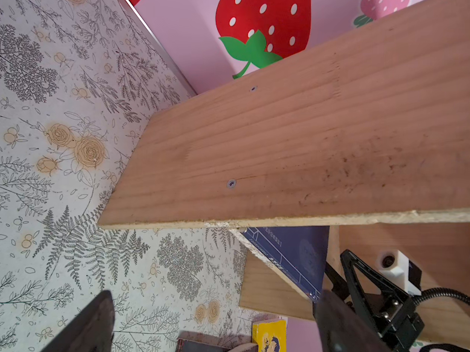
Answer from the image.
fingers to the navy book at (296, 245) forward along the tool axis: 0.162 metres
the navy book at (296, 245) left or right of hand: right
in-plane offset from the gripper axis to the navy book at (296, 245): 0.093 metres right / 0.138 metres down
